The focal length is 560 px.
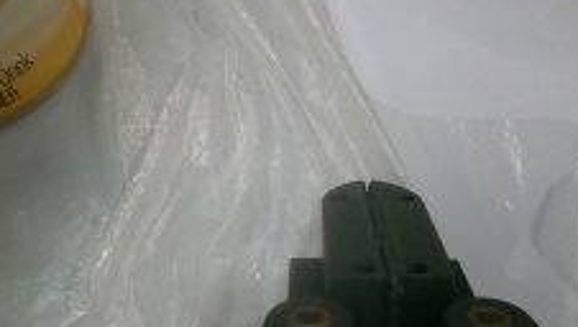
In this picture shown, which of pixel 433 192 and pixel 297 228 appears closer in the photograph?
pixel 297 228

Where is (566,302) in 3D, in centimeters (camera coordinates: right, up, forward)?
(5.6, -2.8, 10.8)

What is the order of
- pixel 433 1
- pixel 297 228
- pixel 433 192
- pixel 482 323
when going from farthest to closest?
1. pixel 433 1
2. pixel 433 192
3. pixel 297 228
4. pixel 482 323

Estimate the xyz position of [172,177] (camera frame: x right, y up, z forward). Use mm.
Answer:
(-25, -3, 121)

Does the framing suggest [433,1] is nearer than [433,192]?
No

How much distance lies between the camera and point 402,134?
0.417 ft

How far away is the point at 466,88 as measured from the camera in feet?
0.438

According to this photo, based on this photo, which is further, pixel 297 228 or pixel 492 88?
pixel 492 88

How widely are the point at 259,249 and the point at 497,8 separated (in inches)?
3.77

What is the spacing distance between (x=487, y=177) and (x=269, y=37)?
0.062m

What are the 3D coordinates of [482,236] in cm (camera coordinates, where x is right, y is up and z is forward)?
(4.1, -1.5, 11.5)

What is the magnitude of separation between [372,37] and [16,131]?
87mm

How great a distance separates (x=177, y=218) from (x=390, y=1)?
0.080m

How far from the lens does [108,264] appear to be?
0.112 meters

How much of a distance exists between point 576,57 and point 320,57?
6.5 cm

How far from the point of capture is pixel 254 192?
0.332 ft

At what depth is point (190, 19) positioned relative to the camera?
142mm

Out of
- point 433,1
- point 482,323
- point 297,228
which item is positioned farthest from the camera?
point 433,1

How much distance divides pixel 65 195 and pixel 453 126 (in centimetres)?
8.8

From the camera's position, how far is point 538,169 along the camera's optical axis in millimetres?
122

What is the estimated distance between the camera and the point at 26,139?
126 millimetres

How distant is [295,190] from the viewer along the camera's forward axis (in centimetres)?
10.2

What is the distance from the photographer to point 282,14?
0.144 m
